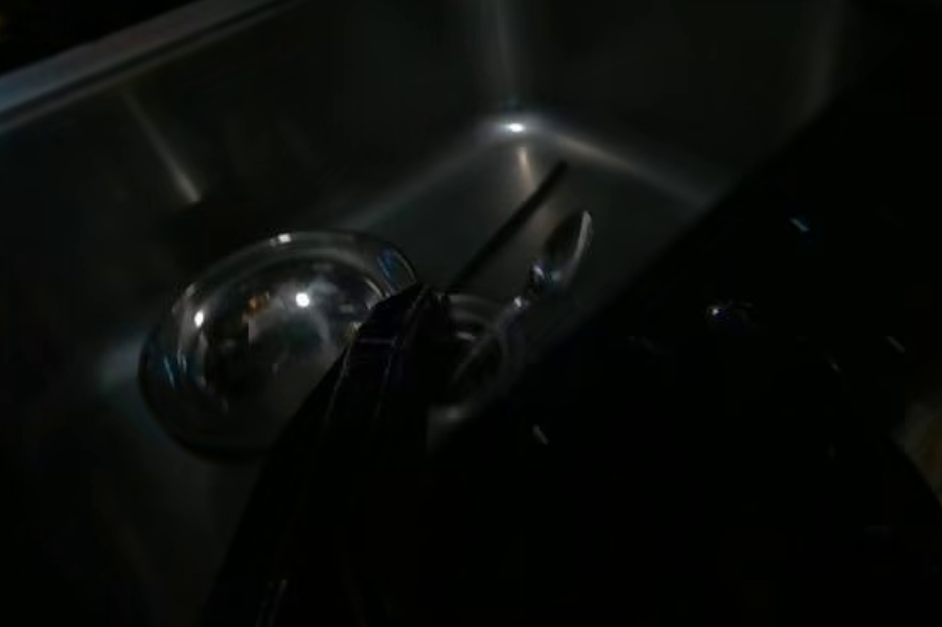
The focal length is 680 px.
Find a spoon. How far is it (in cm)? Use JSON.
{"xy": [552, 254], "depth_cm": 47.5}
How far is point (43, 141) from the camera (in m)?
0.398
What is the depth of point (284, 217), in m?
0.525
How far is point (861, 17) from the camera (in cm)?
40.1
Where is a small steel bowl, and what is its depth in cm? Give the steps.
Position in the image: (271, 340)
Edge pixels: (170, 432), (346, 234)
Size in pixels = sqrt((346 - 170)^2 + (432 - 234)^2) = 265 px
True size ≈ 16.3 cm
Depth = focal length * true size / size in pixels = 680 * 16.3 / 265 = 41.8 cm
